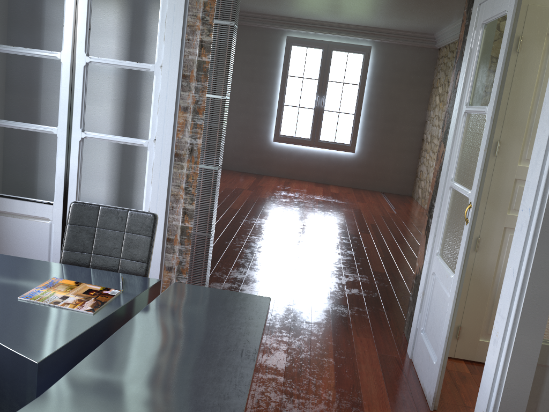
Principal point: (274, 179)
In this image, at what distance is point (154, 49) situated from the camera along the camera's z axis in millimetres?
3009

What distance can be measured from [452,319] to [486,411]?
2.09ft

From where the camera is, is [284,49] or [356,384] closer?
[356,384]

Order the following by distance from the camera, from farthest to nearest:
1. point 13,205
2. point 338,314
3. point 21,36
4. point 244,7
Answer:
point 244,7
point 338,314
point 21,36
point 13,205

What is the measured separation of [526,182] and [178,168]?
1.79 meters

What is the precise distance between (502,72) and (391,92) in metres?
6.89

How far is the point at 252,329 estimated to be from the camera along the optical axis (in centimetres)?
178

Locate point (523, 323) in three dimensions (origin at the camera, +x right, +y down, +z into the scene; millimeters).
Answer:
(917, 529, 1747)

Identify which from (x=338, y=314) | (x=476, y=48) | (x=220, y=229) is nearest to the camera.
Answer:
(x=476, y=48)

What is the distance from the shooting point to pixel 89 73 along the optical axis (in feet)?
10.1

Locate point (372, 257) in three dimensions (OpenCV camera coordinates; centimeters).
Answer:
(104, 83, 502)

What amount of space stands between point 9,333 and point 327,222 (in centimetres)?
495

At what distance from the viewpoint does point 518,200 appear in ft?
9.53

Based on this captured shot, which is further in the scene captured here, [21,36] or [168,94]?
[21,36]

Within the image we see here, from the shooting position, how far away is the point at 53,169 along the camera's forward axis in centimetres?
320

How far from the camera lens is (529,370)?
5.82 feet

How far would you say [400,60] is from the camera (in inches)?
347

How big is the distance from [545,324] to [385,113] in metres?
7.55

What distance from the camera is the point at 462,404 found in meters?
2.63

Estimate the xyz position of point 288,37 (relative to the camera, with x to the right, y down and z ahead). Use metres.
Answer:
(0.26, -2.63, 8.82)

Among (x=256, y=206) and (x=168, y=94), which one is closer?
(x=168, y=94)

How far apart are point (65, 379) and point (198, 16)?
1.93m

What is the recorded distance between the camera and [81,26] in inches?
105
